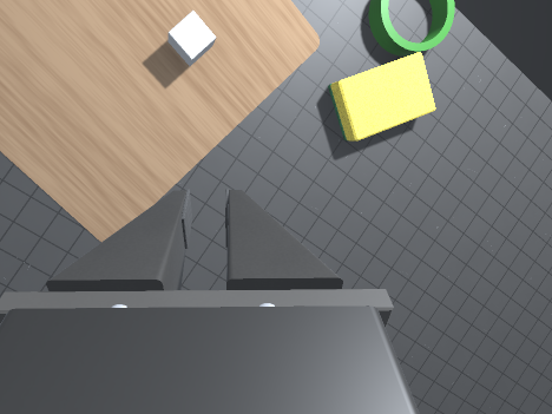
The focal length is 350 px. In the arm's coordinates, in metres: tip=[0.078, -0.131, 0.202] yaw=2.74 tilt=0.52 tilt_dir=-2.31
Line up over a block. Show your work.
Block: pixel (191, 38)
Spot straight below the gripper: (183, 162)
Gap right in the image ≈ 0.010 m
Gap up in the image ≈ 0.124 m
Image right, in the arm's axes = (cos(yaw), sin(yaw)) = (cos(2.74), sin(2.74)) = (-0.920, 0.391)
Image up, in the arm's axes = (-sin(yaw), cos(yaw)) = (-0.391, -0.920)
Move = gap right × image right + gap up × image up = 0.010 × (-0.920, 0.391) + 0.124 × (-0.391, -0.920) = (-0.058, -0.110) m
Target = tip + move = (0.078, -0.131) + (-0.058, -0.110) = (0.020, -0.241) m
Length of the move = √((-0.058)² + (-0.110)²) = 0.124 m
Lined up to begin with (within 0.02 m)? 0.124 ≥ 0.02, so no
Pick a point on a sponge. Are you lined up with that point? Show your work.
Sponge: pixel (382, 97)
Spot straight below the gripper: (183, 162)
Gap right in the image ≈ 0.223 m
Gap up in the image ≈ 0.071 m
Image right, in the arm's axes = (cos(yaw), sin(yaw)) = (cos(2.74), sin(2.74)) = (-0.920, 0.391)
Image up, in the arm's axes = (-sin(yaw), cos(yaw)) = (-0.391, -0.920)
Move = gap right × image right + gap up × image up = 0.223 × (-0.920, 0.391) + 0.071 × (-0.391, -0.920) = (-0.233, 0.022) m
Target = tip + move = (0.078, -0.131) + (-0.233, 0.022) = (-0.155, -0.109) m
Length of the move = √((-0.233)² + 0.022²) = 0.234 m
Lined up (within 0.02 m)? 0.234 ≥ 0.02, so no
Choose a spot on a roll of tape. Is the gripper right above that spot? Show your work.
Roll of tape: pixel (437, 1)
Spot straight below the gripper: (183, 162)
Gap right in the image ≈ 0.302 m
Gap up in the image ≈ 0.185 m
Image right, in the arm's axes = (cos(yaw), sin(yaw)) = (cos(2.74), sin(2.74)) = (-0.920, 0.391)
Image up, in the arm's axes = (-sin(yaw), cos(yaw)) = (-0.391, -0.920)
Move = gap right × image right + gap up × image up = 0.302 × (-0.920, 0.391) + 0.185 × (-0.391, -0.920) = (-0.350, -0.052) m
Target = tip + move = (0.078, -0.131) + (-0.350, -0.052) = (-0.272, -0.183) m
Length of the move = √((-0.350)² + (-0.052)²) = 0.354 m
Lined up (within 0.02 m)? 0.354 ≥ 0.02, so no
